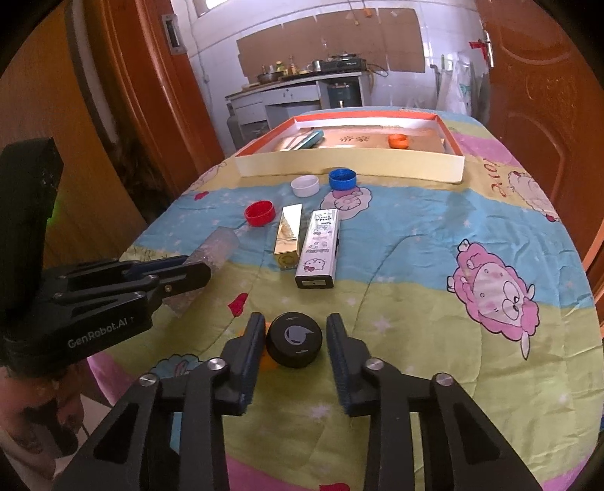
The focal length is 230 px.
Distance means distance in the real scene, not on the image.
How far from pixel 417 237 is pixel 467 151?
0.815 ft

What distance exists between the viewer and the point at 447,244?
15.5cm

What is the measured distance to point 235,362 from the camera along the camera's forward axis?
7.8 cm

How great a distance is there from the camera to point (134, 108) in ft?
0.791

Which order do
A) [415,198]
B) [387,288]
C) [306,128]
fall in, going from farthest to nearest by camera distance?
1. [306,128]
2. [415,198]
3. [387,288]

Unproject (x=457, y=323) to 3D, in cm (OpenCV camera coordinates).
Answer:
(9.3, 4.4, 11.1)

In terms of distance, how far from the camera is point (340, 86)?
1.497m

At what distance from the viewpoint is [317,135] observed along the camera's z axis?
35.7cm

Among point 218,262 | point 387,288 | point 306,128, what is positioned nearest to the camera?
point 387,288

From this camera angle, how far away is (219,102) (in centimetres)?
232.7

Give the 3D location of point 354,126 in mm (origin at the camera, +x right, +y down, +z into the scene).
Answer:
(102, -235, 409)

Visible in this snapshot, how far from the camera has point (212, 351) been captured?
0.436 feet

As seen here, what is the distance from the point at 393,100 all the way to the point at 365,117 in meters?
1.771

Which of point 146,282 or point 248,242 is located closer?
point 146,282

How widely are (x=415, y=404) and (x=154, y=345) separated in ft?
0.575

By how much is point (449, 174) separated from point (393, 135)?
0.399 feet

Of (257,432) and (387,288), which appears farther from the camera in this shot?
(387,288)

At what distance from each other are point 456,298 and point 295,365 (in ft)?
0.351

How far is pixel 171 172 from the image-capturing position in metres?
0.333

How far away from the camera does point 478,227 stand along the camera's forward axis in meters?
0.159

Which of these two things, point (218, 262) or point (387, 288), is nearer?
point (387, 288)

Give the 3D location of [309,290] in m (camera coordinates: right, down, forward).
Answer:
(0.005, 0.030, 0.154)

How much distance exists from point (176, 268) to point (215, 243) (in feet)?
0.135
